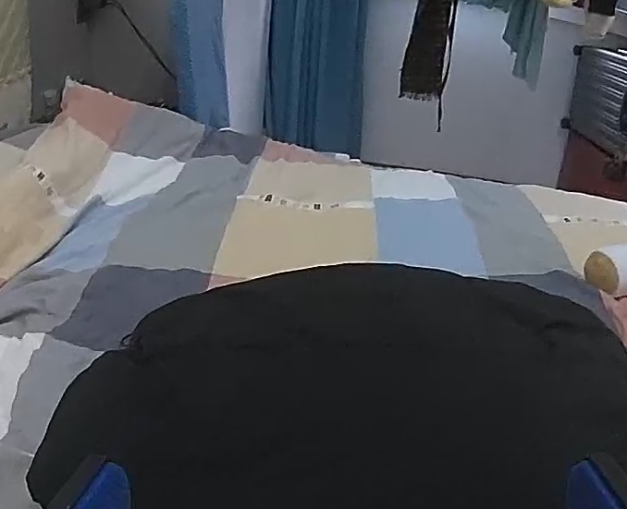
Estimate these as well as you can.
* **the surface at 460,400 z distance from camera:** 0.36 metres
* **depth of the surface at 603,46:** 2.24 metres
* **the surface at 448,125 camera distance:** 2.58 metres
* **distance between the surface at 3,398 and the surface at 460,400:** 0.45 metres
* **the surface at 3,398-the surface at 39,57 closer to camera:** The surface at 3,398
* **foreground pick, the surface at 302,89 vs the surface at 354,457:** The surface at 354,457
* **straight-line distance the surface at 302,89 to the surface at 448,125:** 0.72 metres
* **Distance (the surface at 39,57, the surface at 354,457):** 1.44 metres
